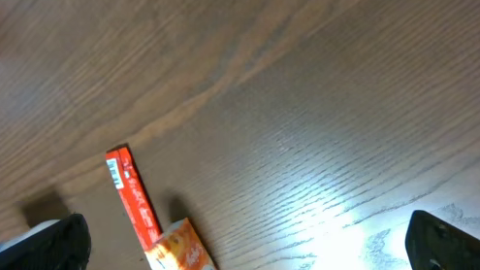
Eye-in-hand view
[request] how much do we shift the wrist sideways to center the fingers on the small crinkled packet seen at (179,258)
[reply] 6.0 cm to the left
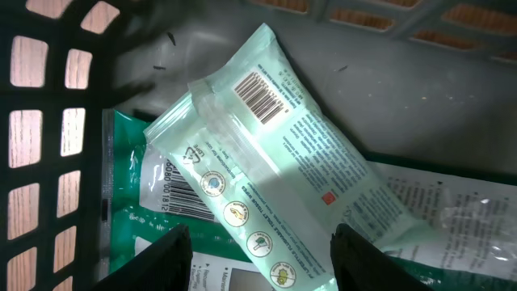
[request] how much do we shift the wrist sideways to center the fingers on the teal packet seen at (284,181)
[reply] 1.2 cm to the right
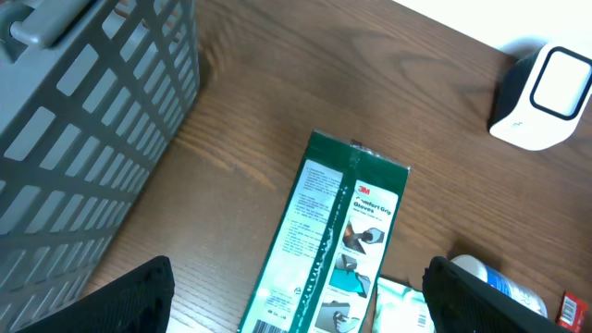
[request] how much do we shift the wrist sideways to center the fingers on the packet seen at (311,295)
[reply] 1.5 cm to the right
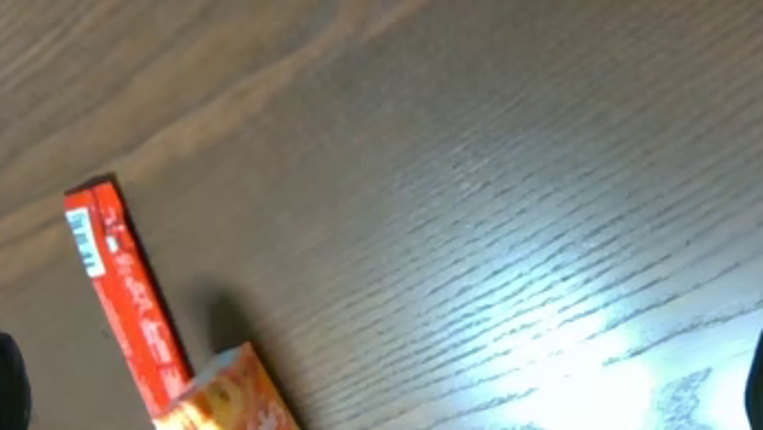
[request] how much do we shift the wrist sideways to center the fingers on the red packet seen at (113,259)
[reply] 12.5 cm to the left
